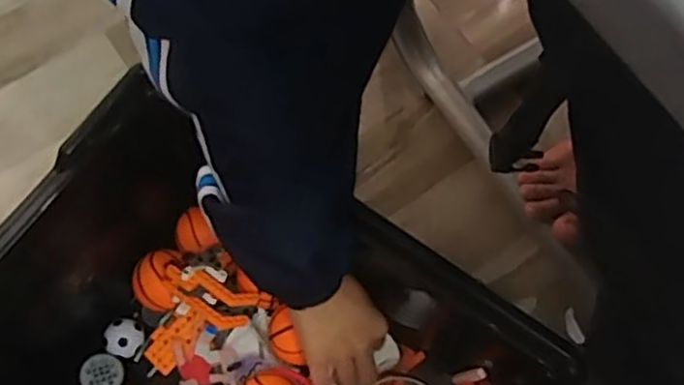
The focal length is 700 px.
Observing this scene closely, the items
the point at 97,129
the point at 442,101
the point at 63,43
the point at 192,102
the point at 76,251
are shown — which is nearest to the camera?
the point at 192,102

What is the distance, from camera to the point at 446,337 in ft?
2.210

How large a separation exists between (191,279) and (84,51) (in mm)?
368

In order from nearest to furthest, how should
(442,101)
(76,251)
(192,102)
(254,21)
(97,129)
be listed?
1. (254,21)
2. (192,102)
3. (97,129)
4. (76,251)
5. (442,101)

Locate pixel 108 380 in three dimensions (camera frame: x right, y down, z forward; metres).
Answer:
(-0.227, 0.183, 0.678)

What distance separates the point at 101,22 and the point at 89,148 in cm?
36.2

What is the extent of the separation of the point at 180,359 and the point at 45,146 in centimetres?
31.4

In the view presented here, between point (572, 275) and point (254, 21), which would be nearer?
point (254, 21)

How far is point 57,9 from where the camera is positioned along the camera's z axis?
0.886 m

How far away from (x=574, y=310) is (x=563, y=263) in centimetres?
4.8

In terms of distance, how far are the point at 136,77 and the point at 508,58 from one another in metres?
0.405

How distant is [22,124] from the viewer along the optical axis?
0.824 m

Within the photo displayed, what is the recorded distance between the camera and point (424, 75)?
0.767 meters

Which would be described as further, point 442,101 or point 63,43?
point 63,43

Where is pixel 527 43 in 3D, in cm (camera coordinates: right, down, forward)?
(20.2, -16.3, 76.1)

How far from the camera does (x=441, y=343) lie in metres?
0.673

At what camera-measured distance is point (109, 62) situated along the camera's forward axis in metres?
0.829

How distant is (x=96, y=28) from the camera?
0.858 m

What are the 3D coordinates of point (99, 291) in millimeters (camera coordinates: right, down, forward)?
(-254, 104, 730)

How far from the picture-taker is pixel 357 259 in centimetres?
54.0

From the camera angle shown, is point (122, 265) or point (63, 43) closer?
point (122, 265)

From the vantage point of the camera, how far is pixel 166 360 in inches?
27.50

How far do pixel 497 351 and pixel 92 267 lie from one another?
15.88 inches
